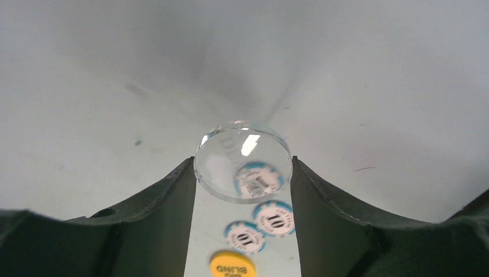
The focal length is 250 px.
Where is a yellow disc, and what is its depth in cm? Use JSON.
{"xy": [231, 265], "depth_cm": 25.7}
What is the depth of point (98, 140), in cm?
22.9
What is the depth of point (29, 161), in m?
0.260
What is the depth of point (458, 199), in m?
0.184
